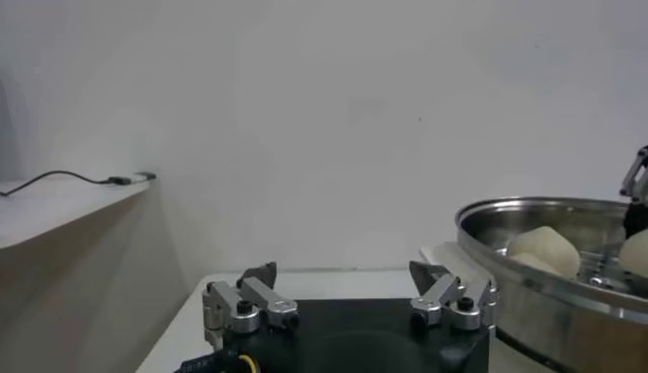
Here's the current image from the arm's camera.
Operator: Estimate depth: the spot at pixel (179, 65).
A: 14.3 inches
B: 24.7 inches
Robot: B
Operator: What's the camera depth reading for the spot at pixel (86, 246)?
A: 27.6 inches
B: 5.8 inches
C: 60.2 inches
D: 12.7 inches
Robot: A
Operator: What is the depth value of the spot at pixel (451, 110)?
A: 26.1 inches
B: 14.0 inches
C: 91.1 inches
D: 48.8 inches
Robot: A
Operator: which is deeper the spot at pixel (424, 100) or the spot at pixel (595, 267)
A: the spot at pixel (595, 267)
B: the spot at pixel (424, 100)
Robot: B
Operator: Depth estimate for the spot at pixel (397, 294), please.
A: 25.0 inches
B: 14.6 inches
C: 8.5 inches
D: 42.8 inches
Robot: A
